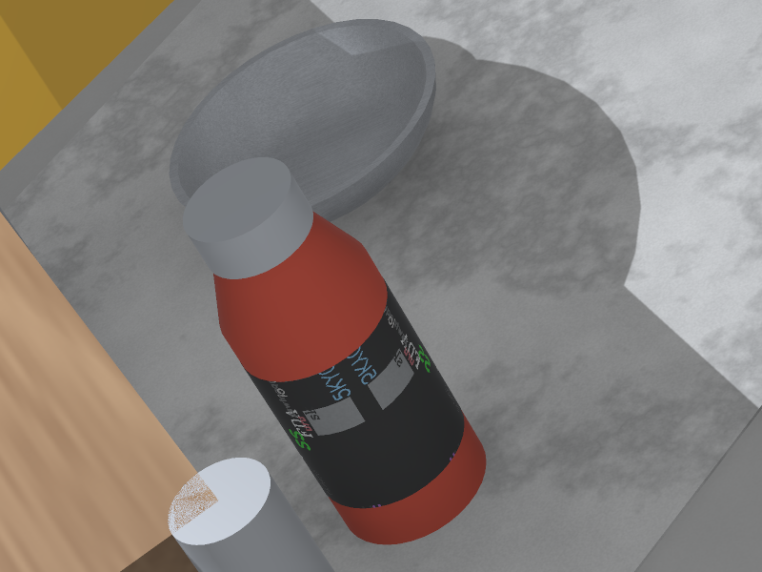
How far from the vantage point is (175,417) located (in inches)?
34.65

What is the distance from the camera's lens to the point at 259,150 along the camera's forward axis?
949 mm

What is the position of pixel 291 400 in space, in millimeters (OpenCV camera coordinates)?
(-23, 29, 768)

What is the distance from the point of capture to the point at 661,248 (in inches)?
33.10

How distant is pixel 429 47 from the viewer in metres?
0.92

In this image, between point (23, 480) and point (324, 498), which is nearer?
point (23, 480)

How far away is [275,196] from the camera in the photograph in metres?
0.74

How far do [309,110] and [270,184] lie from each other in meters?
0.21

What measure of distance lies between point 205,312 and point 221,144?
2.52 inches

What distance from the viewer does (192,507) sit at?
44.9 cm

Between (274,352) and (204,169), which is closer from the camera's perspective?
(274,352)

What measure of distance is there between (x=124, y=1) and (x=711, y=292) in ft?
2.13

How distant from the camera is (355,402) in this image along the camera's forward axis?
0.77 metres

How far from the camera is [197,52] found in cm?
101.7

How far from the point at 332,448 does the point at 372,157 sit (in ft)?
0.55

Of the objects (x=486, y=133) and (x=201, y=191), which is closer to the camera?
(x=201, y=191)

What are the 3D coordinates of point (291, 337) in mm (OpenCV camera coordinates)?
(-22, 13, 753)
